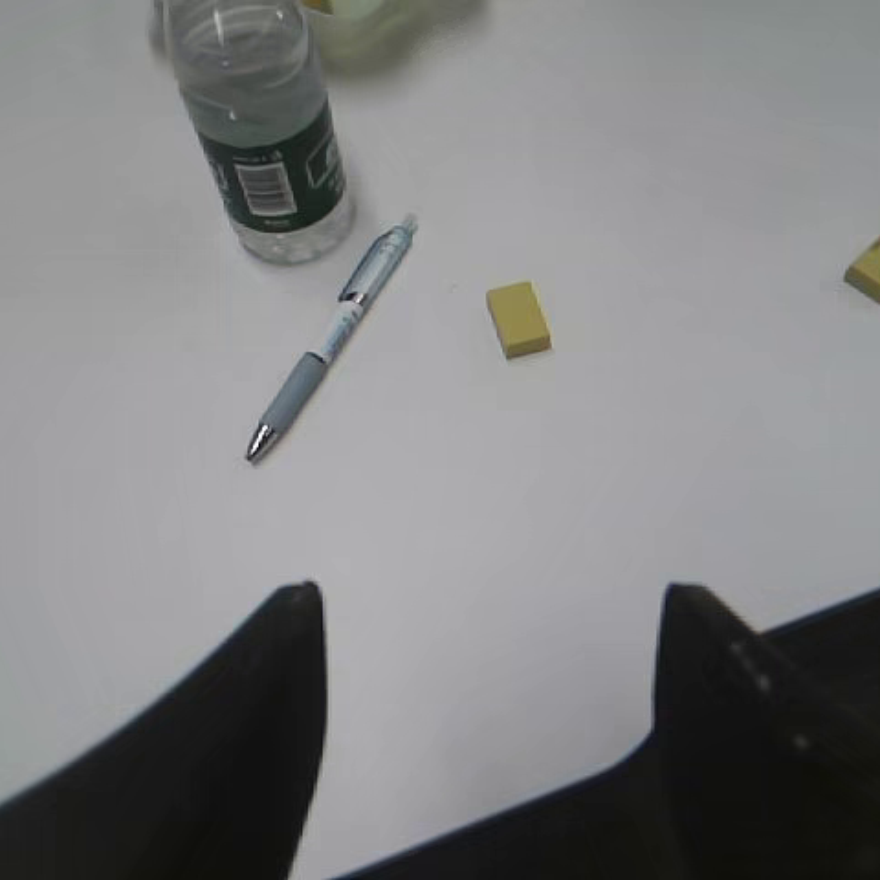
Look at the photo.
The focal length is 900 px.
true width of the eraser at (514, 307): 2 cm
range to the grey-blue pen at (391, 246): 44 cm
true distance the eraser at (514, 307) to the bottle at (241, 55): 15 cm
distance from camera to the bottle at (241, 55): 35 cm
